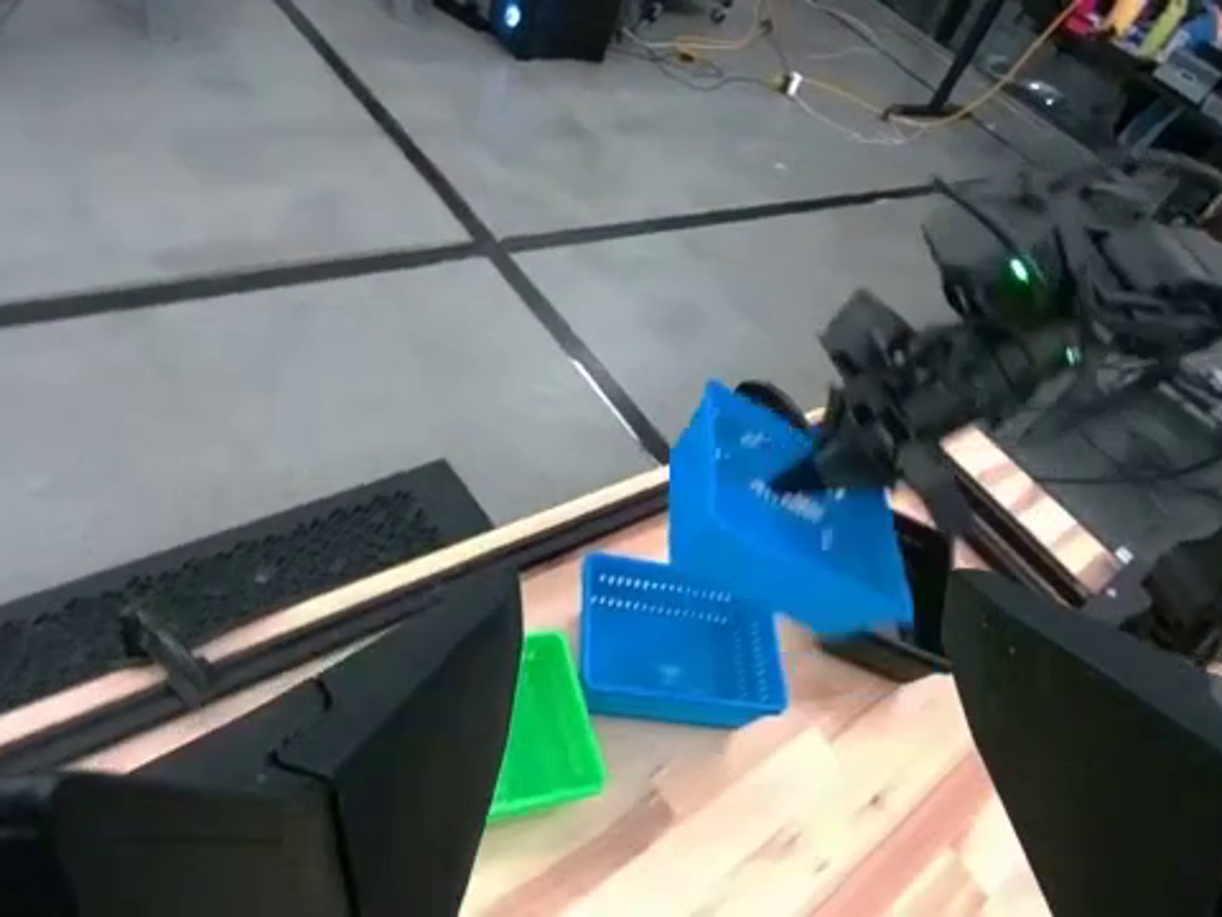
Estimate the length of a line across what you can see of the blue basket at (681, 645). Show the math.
True size: about 15.4 cm
Opposite edges: (581, 631), (781, 654)
Apparent size = sqrt((781 - 581)^2 + (654 - 631)^2) = 201 px
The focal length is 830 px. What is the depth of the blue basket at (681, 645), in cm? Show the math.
Depth = focal length * true size / apparent size = 830 * 15.4 / 201 = 63.6 cm
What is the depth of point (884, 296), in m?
3.15
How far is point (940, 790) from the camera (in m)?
0.67
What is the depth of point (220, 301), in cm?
194.6
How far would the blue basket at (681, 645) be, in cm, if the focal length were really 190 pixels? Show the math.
Depth = focal length * true size / apparent size = 190 * 15.4 / 201 = 14.6 cm
